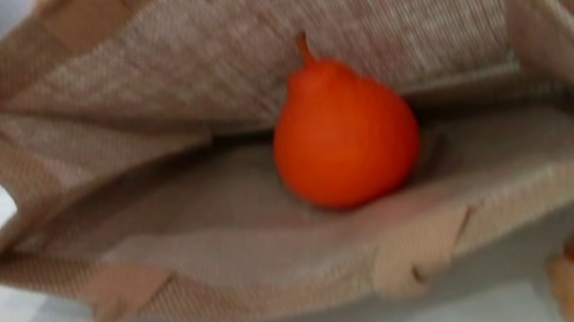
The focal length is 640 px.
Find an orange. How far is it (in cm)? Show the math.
Location: (345, 133)
Endpoints: (285, 106), (405, 180)
Apparent span = √((405 - 285)² + (180 - 106)²) = 141 px
Physical span ≈ 7.5 cm
Distance = focal length · physical span / apparent span = 640 · 7.5 / 141 = 34.0 cm
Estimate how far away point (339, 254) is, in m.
0.287
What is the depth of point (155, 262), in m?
0.328
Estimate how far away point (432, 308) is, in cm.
30.4
